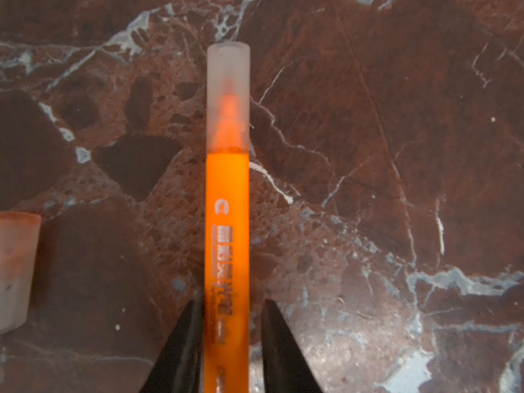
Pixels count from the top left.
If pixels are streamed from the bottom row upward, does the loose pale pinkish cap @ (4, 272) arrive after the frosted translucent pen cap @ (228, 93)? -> No
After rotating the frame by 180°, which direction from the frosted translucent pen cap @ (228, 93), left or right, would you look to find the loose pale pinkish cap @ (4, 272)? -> Right
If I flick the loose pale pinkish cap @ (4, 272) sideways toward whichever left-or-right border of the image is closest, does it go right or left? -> Left
